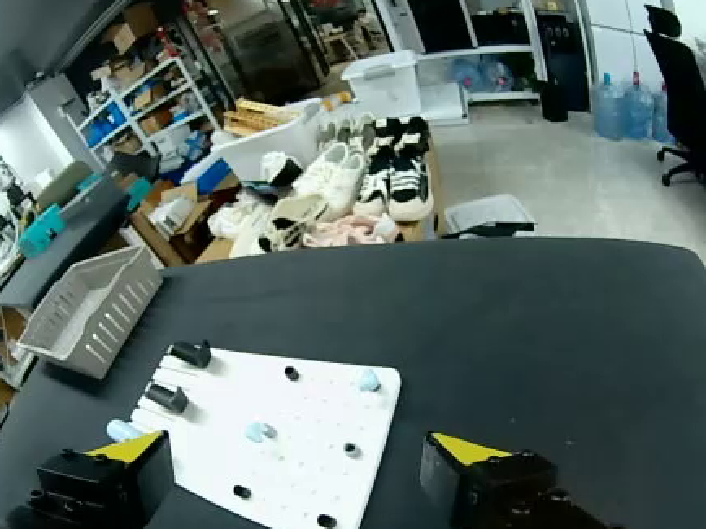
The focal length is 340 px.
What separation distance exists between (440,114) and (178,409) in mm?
1329

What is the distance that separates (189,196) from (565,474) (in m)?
2.18

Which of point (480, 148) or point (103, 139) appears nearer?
point (480, 148)

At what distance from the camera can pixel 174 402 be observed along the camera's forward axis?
0.951ft

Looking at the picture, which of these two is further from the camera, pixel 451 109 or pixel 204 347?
pixel 451 109

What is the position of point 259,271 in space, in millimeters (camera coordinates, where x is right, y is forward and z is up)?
(-130, 468, -8)

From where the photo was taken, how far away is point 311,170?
3.327 feet

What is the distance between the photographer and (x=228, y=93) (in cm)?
307.3

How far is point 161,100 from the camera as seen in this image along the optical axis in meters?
2.96

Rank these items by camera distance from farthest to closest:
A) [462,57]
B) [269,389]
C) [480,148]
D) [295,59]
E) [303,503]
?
[295,59]
[462,57]
[480,148]
[269,389]
[303,503]

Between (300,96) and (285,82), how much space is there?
0.31m

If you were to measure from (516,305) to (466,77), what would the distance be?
295.0 centimetres

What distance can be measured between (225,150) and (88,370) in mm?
1026

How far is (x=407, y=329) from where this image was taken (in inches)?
12.68

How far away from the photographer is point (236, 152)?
47.27 inches

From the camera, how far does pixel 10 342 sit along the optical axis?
1.82 m

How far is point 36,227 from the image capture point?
58.23 inches

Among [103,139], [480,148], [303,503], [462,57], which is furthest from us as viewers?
[103,139]

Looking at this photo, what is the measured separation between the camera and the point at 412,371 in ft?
0.94

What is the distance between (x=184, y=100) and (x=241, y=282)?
3.52 meters

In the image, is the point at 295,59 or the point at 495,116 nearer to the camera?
the point at 495,116

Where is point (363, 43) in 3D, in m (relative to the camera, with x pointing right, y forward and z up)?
(0.313, 4.705, 3.569)

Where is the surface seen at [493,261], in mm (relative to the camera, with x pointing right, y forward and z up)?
(155, 355, 7)
